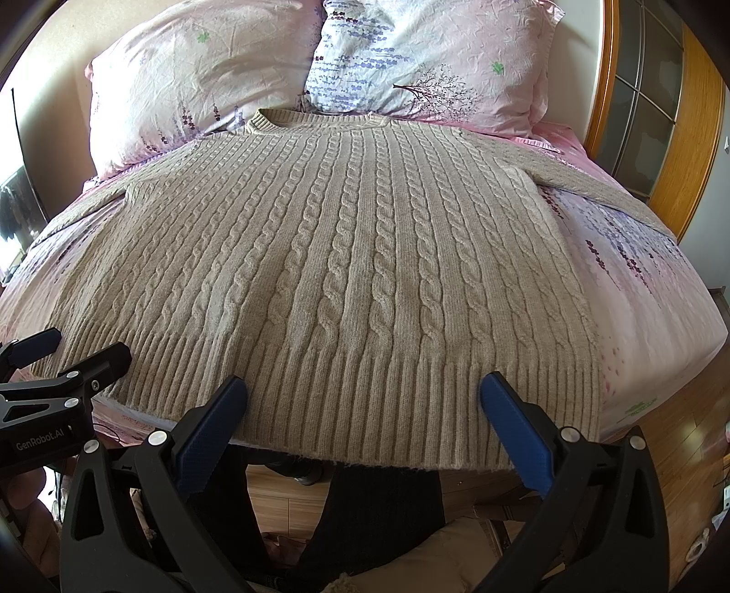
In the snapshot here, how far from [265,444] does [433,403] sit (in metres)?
0.07

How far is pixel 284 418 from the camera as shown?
0.10 meters

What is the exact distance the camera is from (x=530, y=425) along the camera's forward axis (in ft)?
0.23

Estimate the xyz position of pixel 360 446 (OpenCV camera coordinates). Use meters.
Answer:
(-0.002, 0.059, 0.099)

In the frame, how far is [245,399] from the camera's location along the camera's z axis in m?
0.11

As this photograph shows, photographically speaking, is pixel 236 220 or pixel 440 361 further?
pixel 236 220

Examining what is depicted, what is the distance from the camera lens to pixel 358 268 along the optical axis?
0.525 ft

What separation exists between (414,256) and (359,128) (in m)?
0.30

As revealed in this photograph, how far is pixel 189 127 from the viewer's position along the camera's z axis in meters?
0.37

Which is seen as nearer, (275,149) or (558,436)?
(558,436)

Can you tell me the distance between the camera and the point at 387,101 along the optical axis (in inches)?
15.02

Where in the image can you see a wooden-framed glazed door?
(657, 114)

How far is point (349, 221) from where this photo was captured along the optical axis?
0.20 metres

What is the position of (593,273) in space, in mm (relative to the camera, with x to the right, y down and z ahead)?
(184, -18, 170)

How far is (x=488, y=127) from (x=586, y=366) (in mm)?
441

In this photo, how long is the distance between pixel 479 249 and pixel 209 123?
0.50 meters

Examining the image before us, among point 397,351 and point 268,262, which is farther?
point 268,262

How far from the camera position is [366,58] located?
33.3 centimetres
